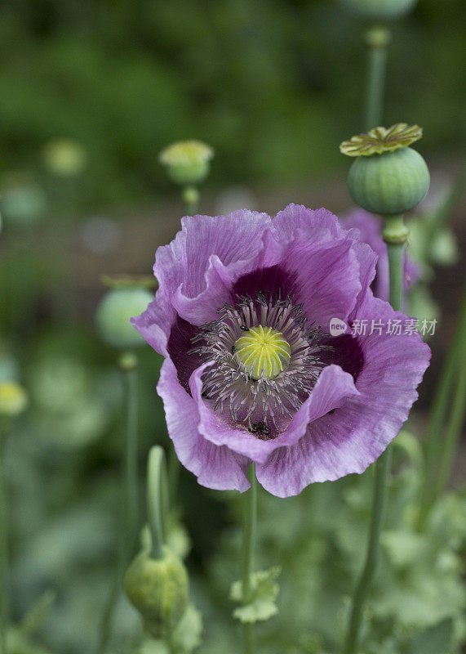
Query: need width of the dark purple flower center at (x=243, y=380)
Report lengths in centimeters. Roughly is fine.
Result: 5 cm
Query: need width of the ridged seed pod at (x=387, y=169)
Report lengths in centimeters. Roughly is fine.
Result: 3 cm
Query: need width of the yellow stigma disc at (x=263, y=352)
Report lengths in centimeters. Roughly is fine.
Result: 2 cm
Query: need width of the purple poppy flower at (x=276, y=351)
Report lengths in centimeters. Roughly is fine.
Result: 9 cm
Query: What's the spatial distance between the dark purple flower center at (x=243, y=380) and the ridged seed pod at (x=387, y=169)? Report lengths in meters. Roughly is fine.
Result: 0.10 m
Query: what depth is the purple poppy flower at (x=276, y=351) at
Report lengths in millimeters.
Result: 445 mm
